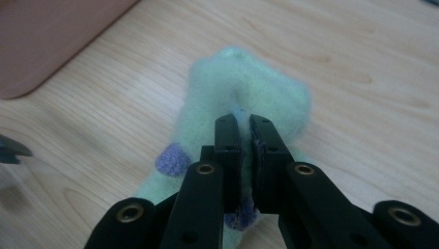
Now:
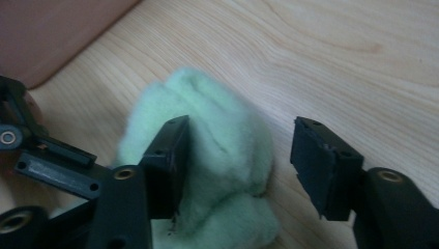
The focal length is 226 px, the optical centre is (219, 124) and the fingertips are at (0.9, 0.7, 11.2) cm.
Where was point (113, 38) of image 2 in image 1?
[107, 45]
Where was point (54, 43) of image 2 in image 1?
[51, 48]
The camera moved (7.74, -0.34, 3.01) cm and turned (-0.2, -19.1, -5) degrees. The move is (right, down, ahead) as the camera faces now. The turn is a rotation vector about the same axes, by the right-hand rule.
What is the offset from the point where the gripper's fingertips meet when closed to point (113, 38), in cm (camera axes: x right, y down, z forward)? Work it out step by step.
Match in image 1: (107, 45)
Lens distortion: small
Without the rotation = (107, 45) rotated by (0.2, 19.1, 5) degrees = (196, 46)
Disparity in x = 196 - 113 = 83 px
Pixels from centre = 196 - 219 = -23 px
Depth = (focal length × move right - pixels from centre × move ahead) / disparity = (226 × 7.74 - (-23) × 3.01) / 83 = (1749.24 - (-69.23)) / 83 = 1818.47 / 83 = 21.9 cm
Right of the camera = (x - centre x) × depth / focal length = (113 - 219) × 21.9 / 226 = -10.3 cm
Down from the camera = (y - centre y) × depth / focal length = (38 - 124) × 21.9 / 226 = -8.3 cm
From the fingertips = (right, down, depth) - fingertips = (-10.3, -8.3, 21.9) - (0.9, 0.7, 11.2) = (-11.2, -9.0, 10.7) cm
Between the fingers? no
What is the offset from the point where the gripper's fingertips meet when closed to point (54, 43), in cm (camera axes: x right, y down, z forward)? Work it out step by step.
Match in image 1: (51, 48)
Lens distortion: small
Without the rotation = (51, 48) rotated by (0.2, 19.1, 5) degrees = (153, 50)
Disparity in x = 153 - 54 = 99 px
Pixels from centre = 153 - 219 = -66 px
Depth = (focal length × move right - pixels from centre × move ahead) / disparity = (226 × 7.74 - (-66) × 3.01) / 99 = (1749.24 - (-198.66)) / 99 = 1947.9 / 99 = 19.7 cm
Right of the camera ≈ -14.5 cm
Down from the camera ≈ -7.2 cm
From the fingertips = (right, down, depth) - fingertips = (-14.5, -7.2, 19.7) - (0.9, 0.7, 11.2) = (-15.4, -7.9, 8.5) cm
Between the fingers? no
